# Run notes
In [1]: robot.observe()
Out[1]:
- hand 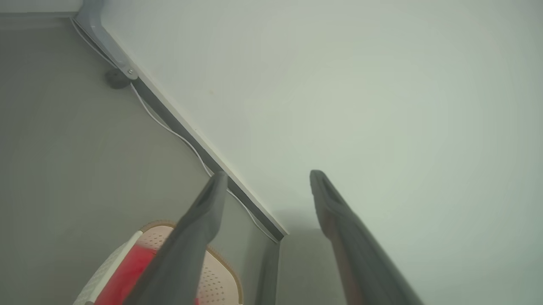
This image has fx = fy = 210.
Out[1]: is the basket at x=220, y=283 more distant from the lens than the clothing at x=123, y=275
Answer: Yes.
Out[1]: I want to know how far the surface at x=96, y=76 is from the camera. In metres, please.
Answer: 0.567
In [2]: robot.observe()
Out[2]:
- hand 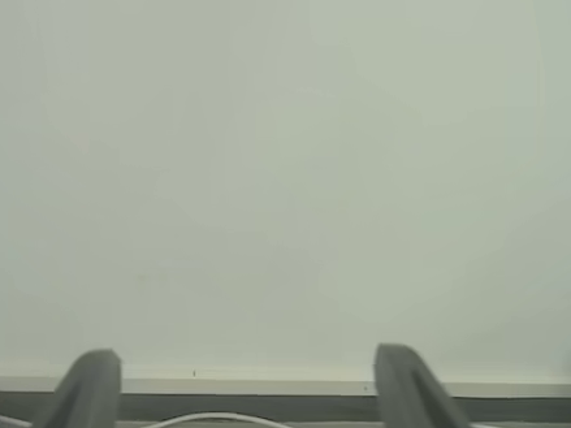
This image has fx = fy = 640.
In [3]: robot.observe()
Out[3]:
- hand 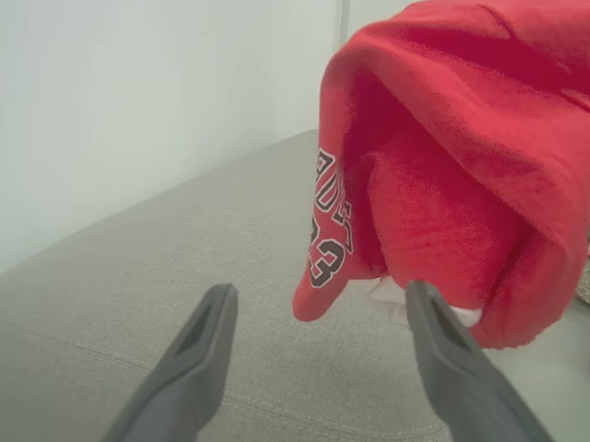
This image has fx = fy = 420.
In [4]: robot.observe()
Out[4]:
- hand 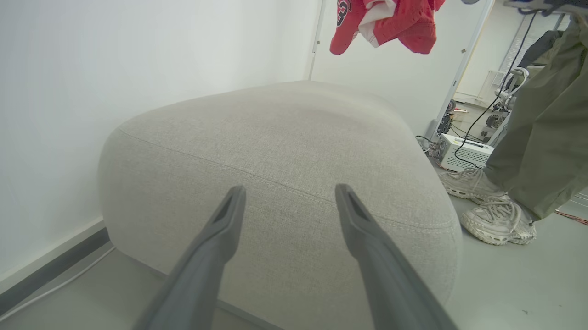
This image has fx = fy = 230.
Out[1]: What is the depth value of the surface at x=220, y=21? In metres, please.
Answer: 0.538
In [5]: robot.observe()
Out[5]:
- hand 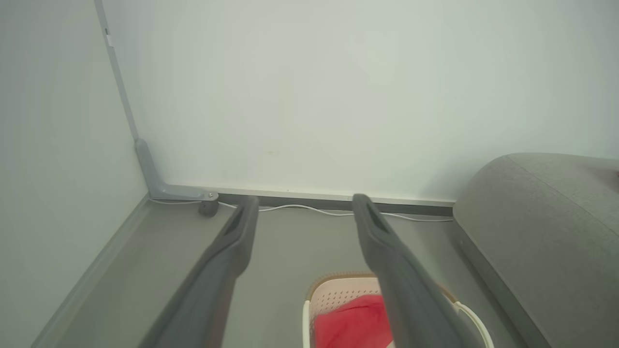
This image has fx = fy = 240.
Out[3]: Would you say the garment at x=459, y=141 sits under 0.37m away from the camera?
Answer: Yes.
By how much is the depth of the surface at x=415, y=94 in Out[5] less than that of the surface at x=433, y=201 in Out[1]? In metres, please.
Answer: 0.113
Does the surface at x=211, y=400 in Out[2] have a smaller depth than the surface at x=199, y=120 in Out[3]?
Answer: Yes.
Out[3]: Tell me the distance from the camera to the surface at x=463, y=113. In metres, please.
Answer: 0.146
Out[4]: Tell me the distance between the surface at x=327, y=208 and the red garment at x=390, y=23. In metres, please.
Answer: 0.350
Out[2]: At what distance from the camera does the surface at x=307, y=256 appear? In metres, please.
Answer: 0.693
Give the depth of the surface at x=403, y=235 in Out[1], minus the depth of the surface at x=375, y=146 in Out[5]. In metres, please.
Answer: 0.143
